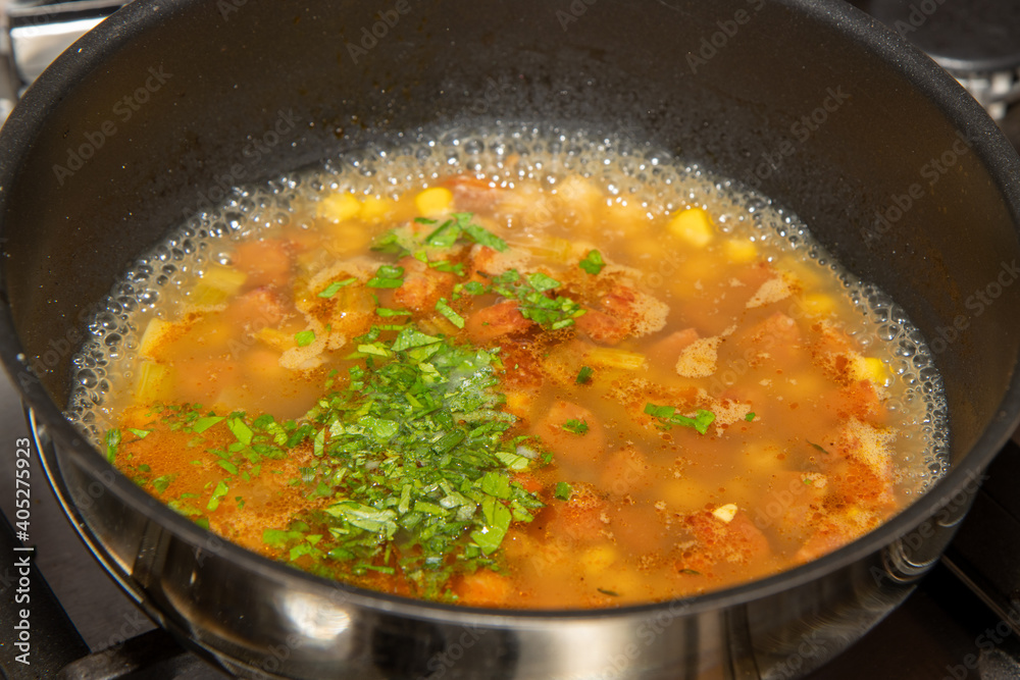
<question>Which is the more distant of the chunk of sausage at (x=571, y=440) and point (x=383, y=173)?</question>
<answer>point (x=383, y=173)</answer>
<question>Distance from camera to the green herb flake at (x=679, y=419): does it exceed 14 centimeters?</question>
<answer>yes</answer>
<question>Camera-to-point (x=167, y=277) range?</question>
<answer>35.1 centimeters</answer>
